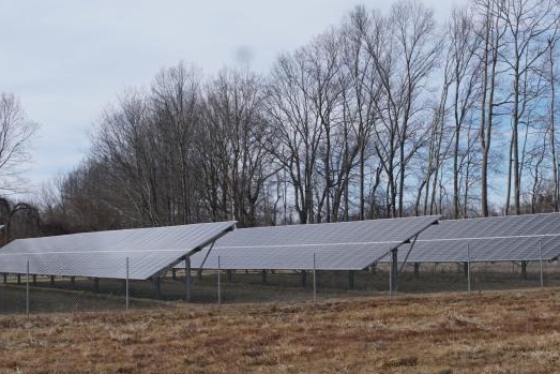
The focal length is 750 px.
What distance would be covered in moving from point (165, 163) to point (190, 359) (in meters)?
45.8

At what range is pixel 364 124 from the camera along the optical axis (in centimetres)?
4995

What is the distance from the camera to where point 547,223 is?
28168 millimetres

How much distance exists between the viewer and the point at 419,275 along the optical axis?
31783 mm

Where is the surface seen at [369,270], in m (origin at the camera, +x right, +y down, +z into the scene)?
(4.20, 3.90, 34.92)

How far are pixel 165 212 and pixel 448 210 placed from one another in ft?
68.0

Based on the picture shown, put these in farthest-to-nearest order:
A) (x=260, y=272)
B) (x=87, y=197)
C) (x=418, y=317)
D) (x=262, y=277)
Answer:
(x=87, y=197), (x=260, y=272), (x=262, y=277), (x=418, y=317)

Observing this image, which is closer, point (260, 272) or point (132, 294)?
point (132, 294)

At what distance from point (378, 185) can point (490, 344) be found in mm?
41184

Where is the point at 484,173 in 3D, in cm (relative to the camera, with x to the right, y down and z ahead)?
(1157, -79, 4216)

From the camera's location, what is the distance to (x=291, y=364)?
9979 millimetres

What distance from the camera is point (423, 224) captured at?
24607 millimetres

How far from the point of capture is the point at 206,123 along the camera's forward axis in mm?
54344

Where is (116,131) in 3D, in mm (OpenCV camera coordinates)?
(-12560, -4265, 58599)

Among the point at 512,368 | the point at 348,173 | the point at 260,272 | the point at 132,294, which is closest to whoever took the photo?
the point at 512,368

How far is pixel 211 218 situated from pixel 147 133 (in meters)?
8.24

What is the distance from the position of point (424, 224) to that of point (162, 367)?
15627 millimetres

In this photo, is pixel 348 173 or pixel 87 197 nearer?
pixel 348 173

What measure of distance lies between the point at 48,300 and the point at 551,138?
113ft

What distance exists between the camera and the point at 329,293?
79.4 ft

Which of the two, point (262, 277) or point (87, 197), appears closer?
point (262, 277)

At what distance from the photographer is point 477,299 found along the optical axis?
62.7 ft

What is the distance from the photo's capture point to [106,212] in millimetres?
63469
